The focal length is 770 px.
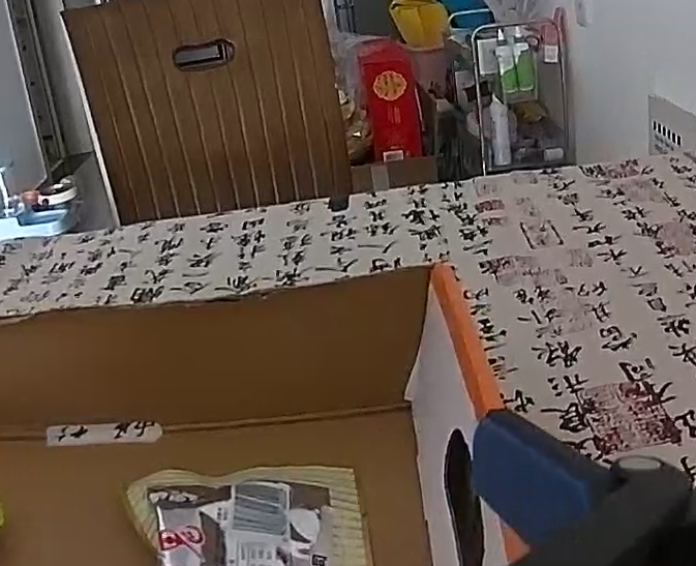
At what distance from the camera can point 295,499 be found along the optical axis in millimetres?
277

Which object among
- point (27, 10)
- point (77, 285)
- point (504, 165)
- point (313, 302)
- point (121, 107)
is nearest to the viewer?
point (313, 302)

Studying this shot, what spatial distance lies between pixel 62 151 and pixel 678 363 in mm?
3660

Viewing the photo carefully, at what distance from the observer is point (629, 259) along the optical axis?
44.8 centimetres

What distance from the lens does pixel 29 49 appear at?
10.650 ft

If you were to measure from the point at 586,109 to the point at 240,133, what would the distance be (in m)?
1.041

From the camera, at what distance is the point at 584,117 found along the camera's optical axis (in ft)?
6.001

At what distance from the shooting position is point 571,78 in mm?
1887

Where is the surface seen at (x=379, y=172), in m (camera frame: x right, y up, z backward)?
(0.073, 0.253, -1.766)

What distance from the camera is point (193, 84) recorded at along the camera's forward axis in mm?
1075

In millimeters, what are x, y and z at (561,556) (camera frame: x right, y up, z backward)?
(22, -27, -73)

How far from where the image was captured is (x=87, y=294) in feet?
1.634

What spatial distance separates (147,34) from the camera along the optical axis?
41.38 inches

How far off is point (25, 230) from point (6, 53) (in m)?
0.900

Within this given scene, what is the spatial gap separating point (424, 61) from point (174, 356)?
195.3 centimetres

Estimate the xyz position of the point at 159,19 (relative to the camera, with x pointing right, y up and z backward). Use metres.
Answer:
(-0.269, 0.386, -1.057)

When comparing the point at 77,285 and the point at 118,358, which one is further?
the point at 77,285

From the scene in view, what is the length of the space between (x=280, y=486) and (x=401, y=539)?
50 millimetres

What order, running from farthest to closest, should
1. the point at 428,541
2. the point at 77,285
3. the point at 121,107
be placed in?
the point at 121,107 → the point at 77,285 → the point at 428,541

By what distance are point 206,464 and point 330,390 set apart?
6.2 cm

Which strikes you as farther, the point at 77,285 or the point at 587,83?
the point at 587,83

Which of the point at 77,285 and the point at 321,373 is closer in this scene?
the point at 321,373

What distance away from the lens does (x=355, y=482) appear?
29.9 cm
